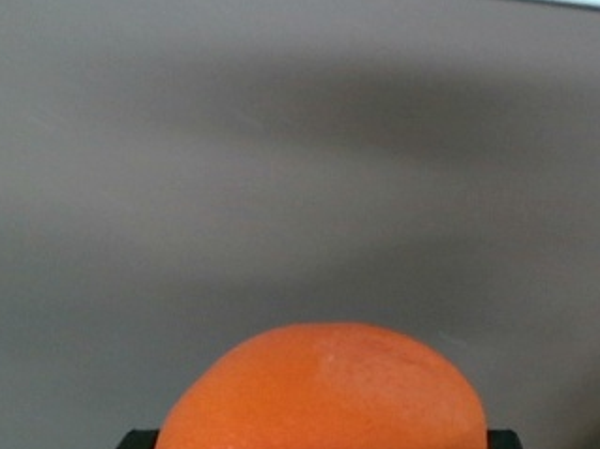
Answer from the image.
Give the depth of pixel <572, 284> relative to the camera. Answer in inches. Approx. 12.0 inches
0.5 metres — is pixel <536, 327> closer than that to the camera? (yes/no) Yes
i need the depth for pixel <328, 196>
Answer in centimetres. Approx. 29.3 centimetres
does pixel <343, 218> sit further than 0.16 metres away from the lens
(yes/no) Yes
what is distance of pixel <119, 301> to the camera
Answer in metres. Approx. 0.313 metres
